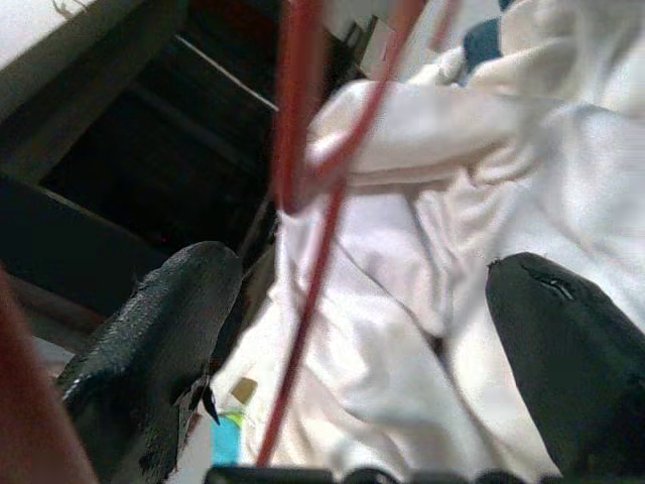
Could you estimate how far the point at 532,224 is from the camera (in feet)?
0.58

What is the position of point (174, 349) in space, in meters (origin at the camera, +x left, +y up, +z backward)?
(0.026, -0.019, -0.069)

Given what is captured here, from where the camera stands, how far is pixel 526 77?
201 millimetres

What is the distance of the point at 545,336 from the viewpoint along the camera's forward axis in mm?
78

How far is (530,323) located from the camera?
0.274 ft

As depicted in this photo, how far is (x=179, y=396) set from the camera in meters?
0.07

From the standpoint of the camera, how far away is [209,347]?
8.7 centimetres

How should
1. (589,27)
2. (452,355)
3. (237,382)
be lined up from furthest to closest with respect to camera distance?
(237,382), (589,27), (452,355)

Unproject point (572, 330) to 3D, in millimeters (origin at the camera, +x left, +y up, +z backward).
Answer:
(-43, -16, -71)

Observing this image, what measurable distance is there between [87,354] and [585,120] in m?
0.19

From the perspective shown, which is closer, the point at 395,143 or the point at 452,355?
the point at 452,355

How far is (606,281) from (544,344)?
0.09m

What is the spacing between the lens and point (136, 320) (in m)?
0.07

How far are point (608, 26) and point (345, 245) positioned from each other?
0.482 feet

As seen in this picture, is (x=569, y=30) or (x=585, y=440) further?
(x=569, y=30)

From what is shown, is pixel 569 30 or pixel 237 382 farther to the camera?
pixel 237 382

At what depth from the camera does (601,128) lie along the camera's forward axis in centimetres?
15.7

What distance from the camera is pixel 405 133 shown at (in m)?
0.19

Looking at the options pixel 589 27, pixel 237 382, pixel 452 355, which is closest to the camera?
pixel 452 355

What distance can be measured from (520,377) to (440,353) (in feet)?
0.26

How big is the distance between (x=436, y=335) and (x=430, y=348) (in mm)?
20

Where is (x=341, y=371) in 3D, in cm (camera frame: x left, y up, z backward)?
(-0.7, -6.0, -18.7)

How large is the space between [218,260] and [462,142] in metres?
0.14
